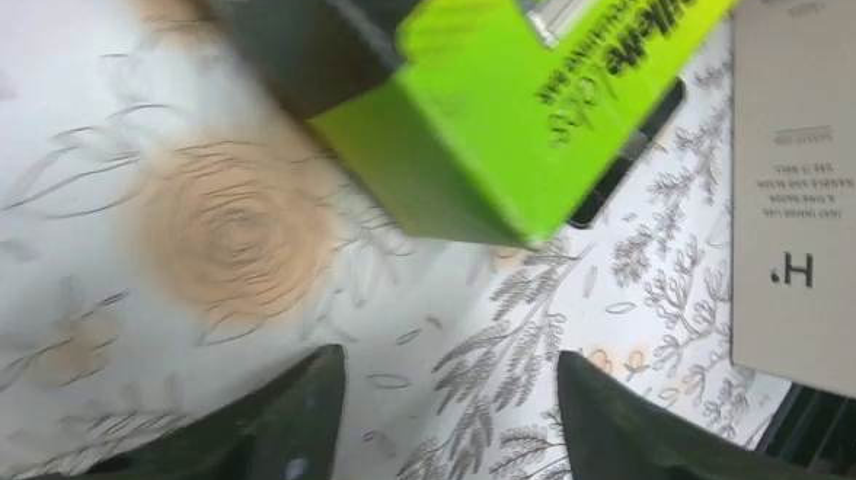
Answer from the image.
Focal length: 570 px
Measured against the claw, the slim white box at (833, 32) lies right.
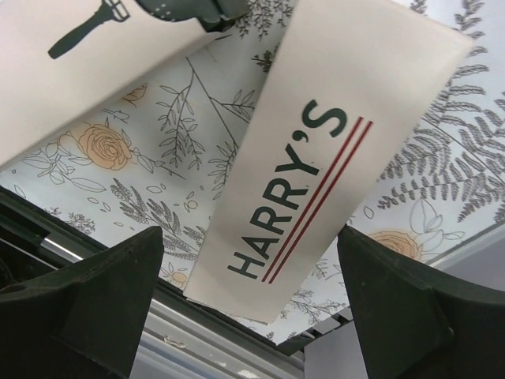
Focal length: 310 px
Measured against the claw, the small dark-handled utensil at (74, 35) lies left.
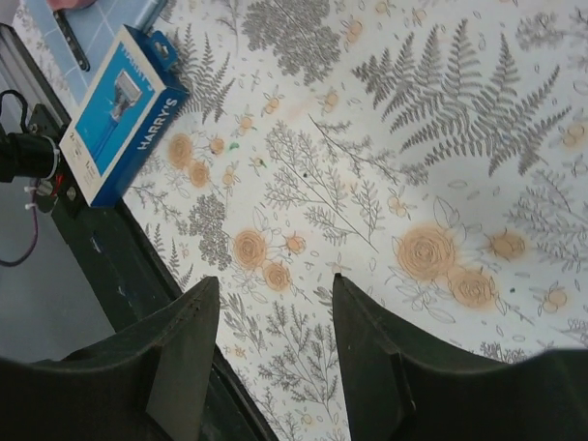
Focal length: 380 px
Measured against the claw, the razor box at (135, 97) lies left.
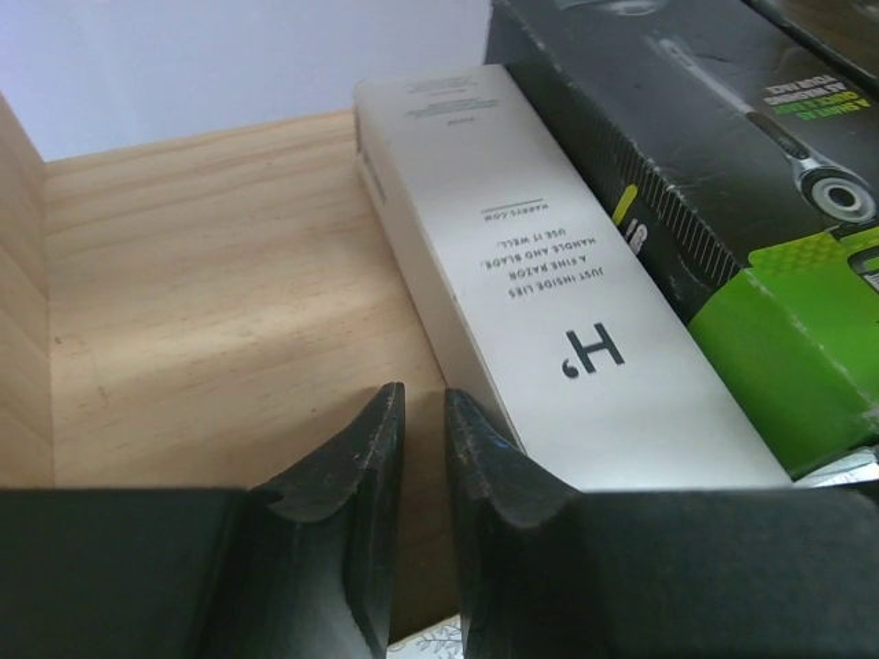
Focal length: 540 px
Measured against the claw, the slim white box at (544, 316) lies right.
